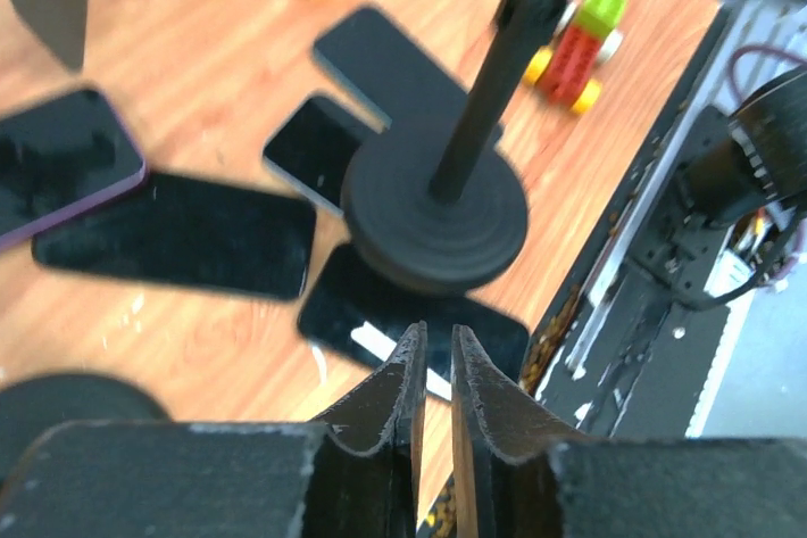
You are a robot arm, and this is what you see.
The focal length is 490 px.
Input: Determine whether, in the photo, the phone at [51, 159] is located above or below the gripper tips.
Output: above
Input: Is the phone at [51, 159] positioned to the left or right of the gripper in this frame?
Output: left
